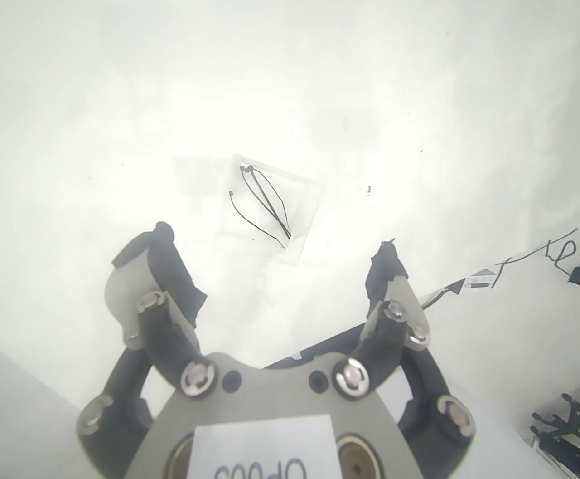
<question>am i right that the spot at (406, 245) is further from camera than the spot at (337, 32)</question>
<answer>yes</answer>
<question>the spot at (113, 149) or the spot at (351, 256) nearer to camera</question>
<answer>the spot at (113, 149)</answer>
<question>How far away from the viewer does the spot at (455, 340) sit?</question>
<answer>148.0 centimeters</answer>
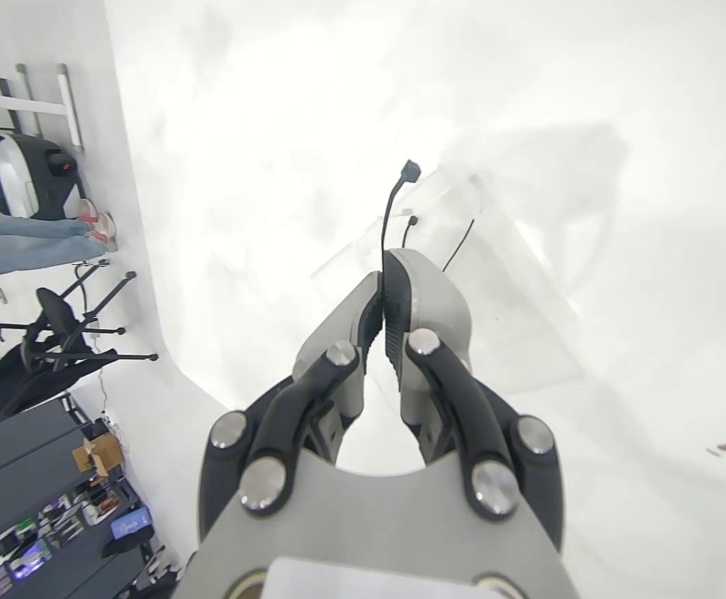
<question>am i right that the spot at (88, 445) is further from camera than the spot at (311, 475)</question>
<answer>yes</answer>
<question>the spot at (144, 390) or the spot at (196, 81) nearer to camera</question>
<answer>the spot at (196, 81)</answer>
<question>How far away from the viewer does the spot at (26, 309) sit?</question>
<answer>327.7 centimeters</answer>
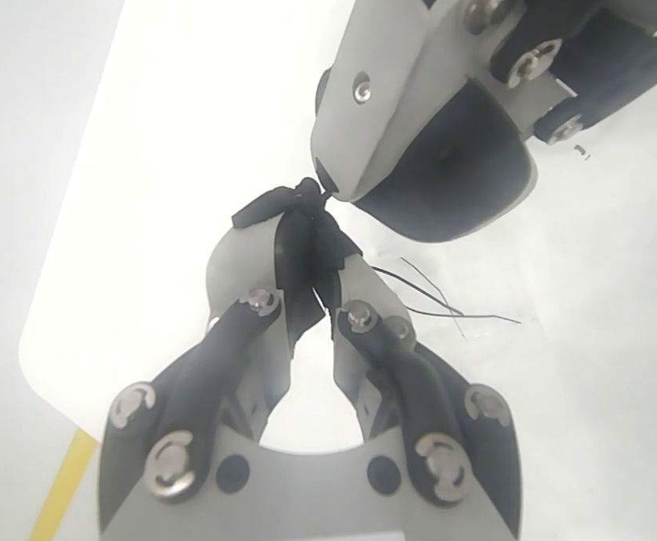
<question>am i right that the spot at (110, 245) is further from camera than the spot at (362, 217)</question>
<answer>yes</answer>
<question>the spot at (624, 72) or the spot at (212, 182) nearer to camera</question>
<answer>the spot at (624, 72)</answer>
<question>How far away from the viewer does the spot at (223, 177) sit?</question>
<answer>30.3 centimeters</answer>
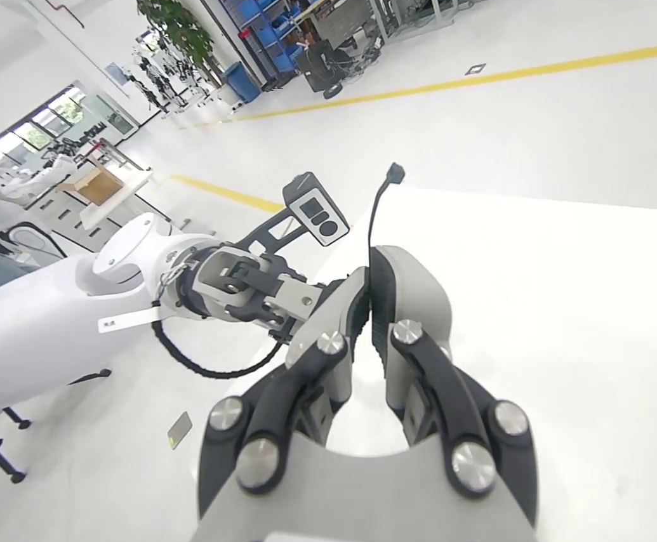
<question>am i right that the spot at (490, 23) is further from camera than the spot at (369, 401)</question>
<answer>yes</answer>
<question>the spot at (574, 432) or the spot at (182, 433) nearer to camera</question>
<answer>the spot at (574, 432)</answer>
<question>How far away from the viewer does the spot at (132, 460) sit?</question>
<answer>162.4 centimeters</answer>
